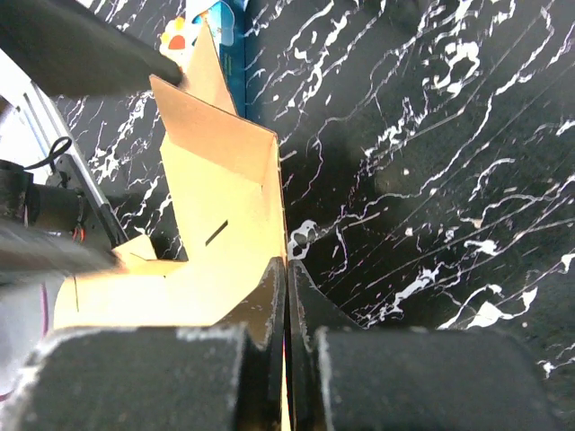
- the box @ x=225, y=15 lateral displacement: left 0.065 meters
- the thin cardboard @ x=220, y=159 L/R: left
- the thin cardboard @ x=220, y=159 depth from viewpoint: 0.200 meters
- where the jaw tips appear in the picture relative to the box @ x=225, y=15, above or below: below
